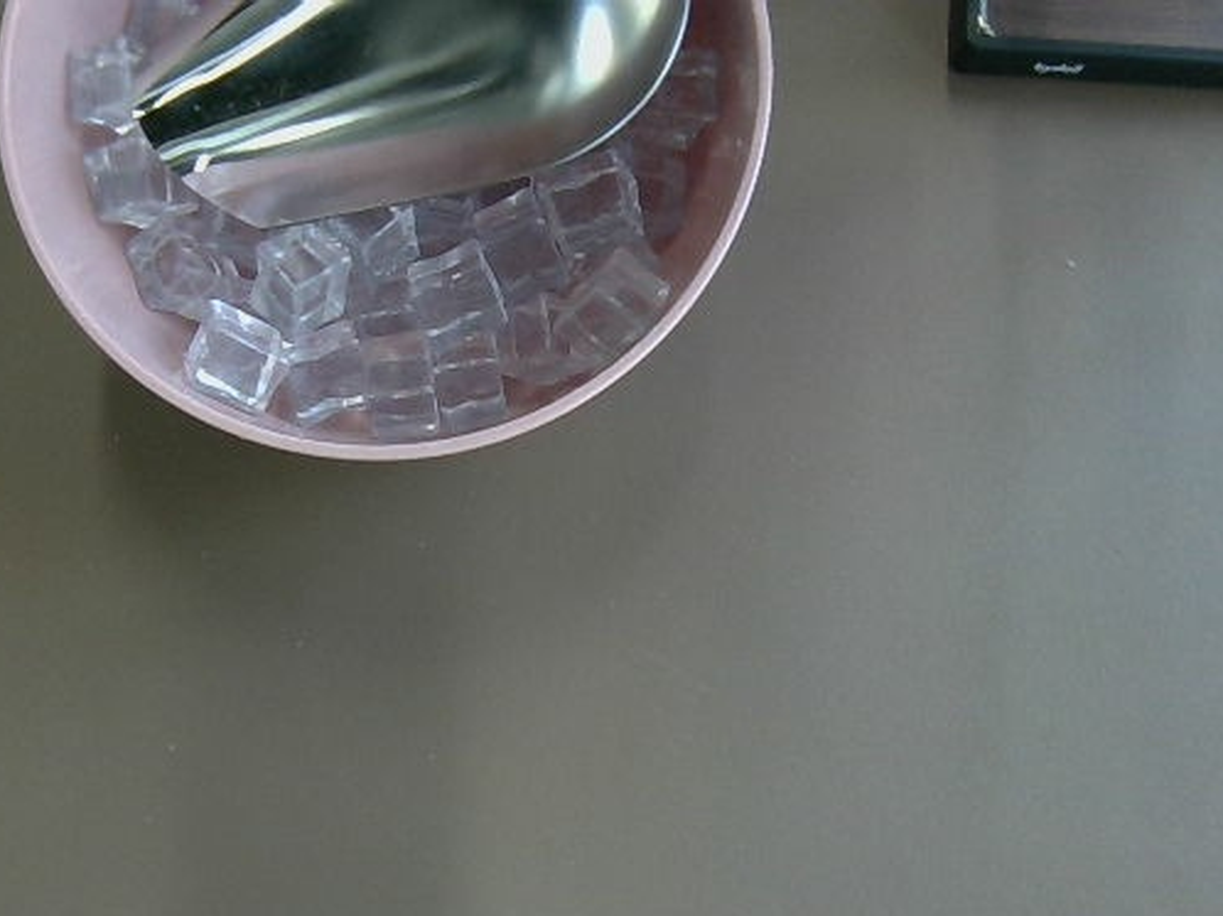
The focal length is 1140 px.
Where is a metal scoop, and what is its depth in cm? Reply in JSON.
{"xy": [295, 109], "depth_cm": 29.3}
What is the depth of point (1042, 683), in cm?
36.5
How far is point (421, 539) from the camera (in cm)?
37.5
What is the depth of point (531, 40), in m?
0.28
